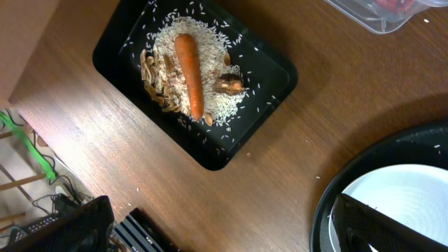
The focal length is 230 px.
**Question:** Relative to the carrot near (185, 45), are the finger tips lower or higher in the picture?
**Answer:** Lower.

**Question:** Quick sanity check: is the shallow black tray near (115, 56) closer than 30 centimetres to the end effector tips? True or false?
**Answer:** False.

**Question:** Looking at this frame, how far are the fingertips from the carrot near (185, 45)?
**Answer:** 27.4 centimetres.

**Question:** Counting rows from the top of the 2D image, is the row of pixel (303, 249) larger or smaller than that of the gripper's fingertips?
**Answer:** Larger.

